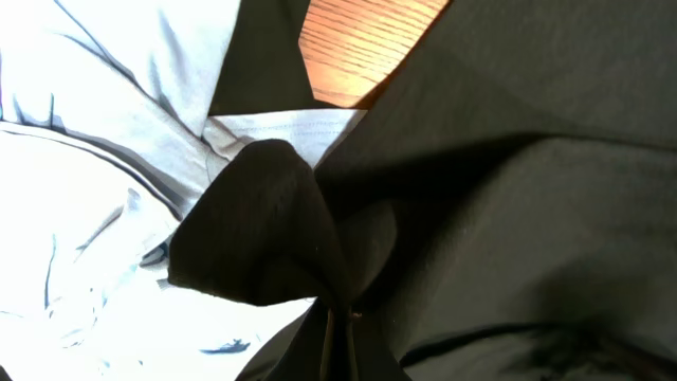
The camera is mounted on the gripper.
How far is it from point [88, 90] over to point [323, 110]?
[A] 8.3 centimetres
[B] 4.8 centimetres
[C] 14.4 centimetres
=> C
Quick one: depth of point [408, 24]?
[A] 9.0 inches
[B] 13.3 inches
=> A
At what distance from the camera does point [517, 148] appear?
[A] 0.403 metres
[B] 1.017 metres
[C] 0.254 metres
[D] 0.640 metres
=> C
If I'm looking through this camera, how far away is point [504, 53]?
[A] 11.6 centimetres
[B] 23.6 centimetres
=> B
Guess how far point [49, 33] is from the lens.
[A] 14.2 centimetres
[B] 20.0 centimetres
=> B
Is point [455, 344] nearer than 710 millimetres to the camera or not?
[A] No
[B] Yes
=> B
